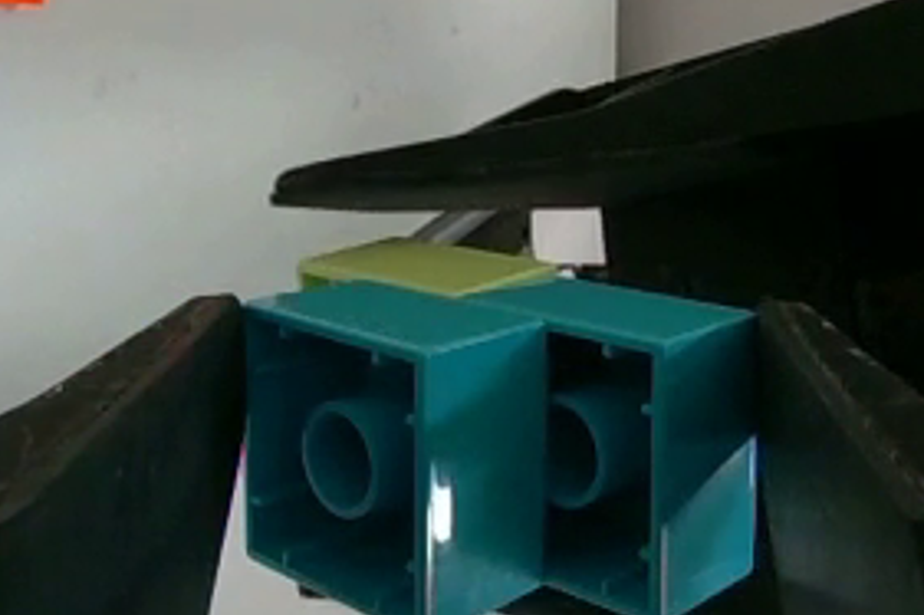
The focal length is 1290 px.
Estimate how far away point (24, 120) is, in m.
0.352
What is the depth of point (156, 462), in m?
0.112
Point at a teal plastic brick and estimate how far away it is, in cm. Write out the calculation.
Position in the image: (652, 458)
Opposite edges: (613, 287), (613, 610)
Apparent span = 610 - 287 = 323 px
Physical span: about 3.6 cm
Distance = focal length * physical span / apparent span = 1290 * 3.6 / 323 = 14.4 cm
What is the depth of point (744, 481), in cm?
14.6
